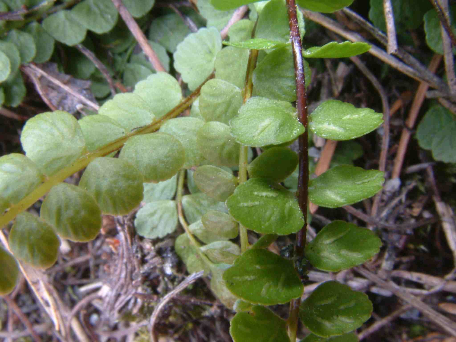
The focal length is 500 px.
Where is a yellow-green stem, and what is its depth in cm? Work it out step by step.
Location: (185, 222)
Opposite edges: (178, 171), (208, 266)
Span in the image = √((208 - 178)² + (266 - 171)²) = 100 px
Physical span ≈ 1.2 cm
Distance = focal length · physical span / span in the image = 500 · 1.2 / 100 = 6.0 cm
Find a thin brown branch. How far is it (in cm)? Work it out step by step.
Location: (385, 124)
Opposite edges: (358, 57), (375, 214)
Span in the image = √((375 - 358)² + (214 - 57)²) = 158 px
Physical span ≈ 2.2 cm
Distance = focal length · physical span / span in the image = 500 · 2.2 / 158 = 7.0 cm
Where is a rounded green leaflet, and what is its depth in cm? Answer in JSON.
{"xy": [263, 278], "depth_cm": 4.4}
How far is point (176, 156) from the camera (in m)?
0.049
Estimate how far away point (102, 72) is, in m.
0.072
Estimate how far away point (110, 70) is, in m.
0.074
